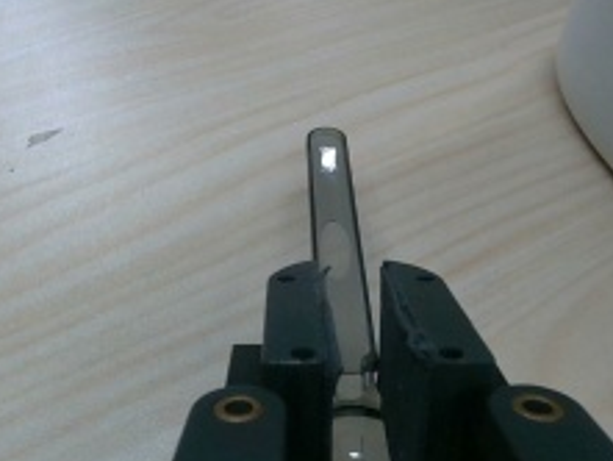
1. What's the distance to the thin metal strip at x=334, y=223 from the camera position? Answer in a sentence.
The camera sees the thin metal strip at x=334, y=223 at a depth of 14.5cm.
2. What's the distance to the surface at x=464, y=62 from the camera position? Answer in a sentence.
The camera sees the surface at x=464, y=62 at a depth of 22.5cm.
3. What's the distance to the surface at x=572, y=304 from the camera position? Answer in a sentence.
The camera sees the surface at x=572, y=304 at a depth of 16.4cm.
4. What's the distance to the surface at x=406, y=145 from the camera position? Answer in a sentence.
The camera sees the surface at x=406, y=145 at a depth of 19.7cm.
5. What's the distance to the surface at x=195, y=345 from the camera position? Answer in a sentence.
The camera sees the surface at x=195, y=345 at a depth of 15.0cm.
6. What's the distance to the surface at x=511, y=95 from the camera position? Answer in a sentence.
The camera sees the surface at x=511, y=95 at a depth of 21.5cm.
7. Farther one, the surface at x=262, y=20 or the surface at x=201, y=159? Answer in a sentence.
Checking the surface at x=262, y=20 against the surface at x=201, y=159, the farther from the camera turns out to be the surface at x=262, y=20.
